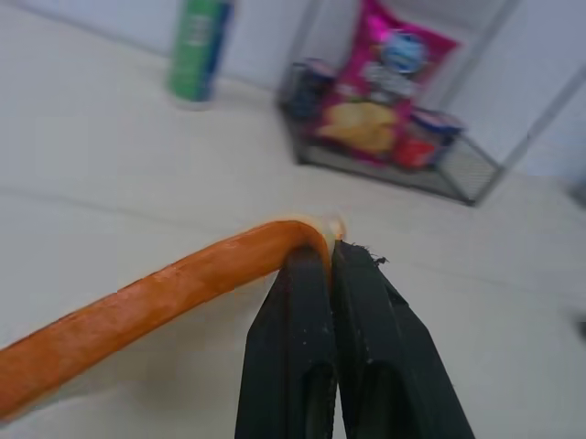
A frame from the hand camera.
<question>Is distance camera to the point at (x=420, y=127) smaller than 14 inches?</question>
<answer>No</answer>
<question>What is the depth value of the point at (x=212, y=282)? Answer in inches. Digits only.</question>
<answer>3.4</answer>
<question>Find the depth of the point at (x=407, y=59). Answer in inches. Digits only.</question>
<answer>17.3</answer>
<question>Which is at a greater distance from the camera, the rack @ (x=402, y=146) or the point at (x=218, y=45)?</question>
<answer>rack @ (x=402, y=146)</answer>
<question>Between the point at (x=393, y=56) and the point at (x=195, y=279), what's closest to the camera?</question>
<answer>point at (x=195, y=279)</answer>
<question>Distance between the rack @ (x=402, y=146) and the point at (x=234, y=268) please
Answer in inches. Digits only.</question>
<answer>19.8</answer>
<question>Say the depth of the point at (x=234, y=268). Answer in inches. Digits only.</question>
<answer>3.4</answer>
